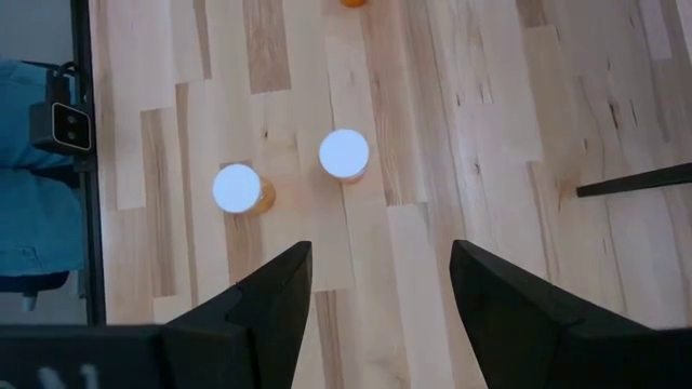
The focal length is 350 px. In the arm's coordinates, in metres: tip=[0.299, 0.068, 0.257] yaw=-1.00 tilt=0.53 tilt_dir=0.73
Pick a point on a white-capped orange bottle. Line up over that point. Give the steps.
White-capped orange bottle: at (243, 192)
Spot straight below the gripper: (383, 255)
Error right in the picture ≈ -0.124 m
Error up in the picture ≈ 0.056 m
Picture right, in the arm's axes = (cos(yaw), sin(yaw)) = (cos(-1.00), sin(-1.00)) = (0.540, -0.841)
Picture up, in the arm's axes = (-sin(yaw), cos(yaw)) = (0.841, 0.540)
Move = error right * picture right + error up * picture up = -0.124 * (0.540, -0.841) + 0.056 * (0.841, 0.540) = (-0.020, 0.135) m
Goal = tip + move = (0.299, 0.068) + (-0.020, 0.135) = (0.279, 0.203) m
Distance to move = sqrt((-0.020)^2 + 0.135^2) = 0.136 m
Lined up before the move (within 0.02 m)? 0.136 >= 0.02, so no
